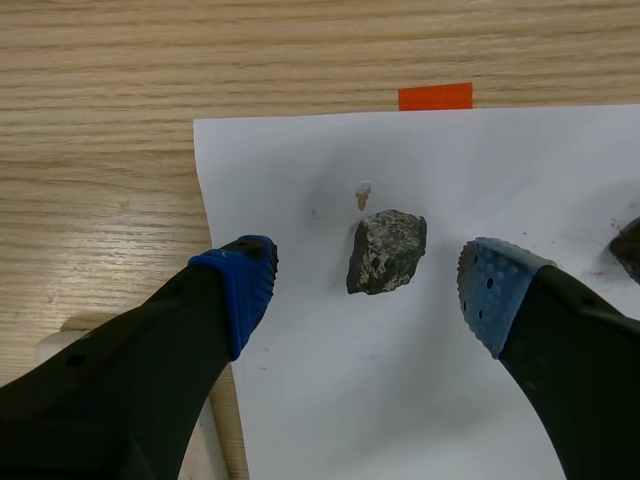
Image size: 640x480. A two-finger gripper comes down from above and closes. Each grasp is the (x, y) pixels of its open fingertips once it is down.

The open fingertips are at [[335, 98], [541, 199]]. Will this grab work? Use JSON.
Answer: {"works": false, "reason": "misses"}

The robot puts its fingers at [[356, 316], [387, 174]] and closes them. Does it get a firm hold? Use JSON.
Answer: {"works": true}

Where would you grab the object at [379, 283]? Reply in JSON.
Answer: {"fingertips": [[309, 258], [462, 245]]}

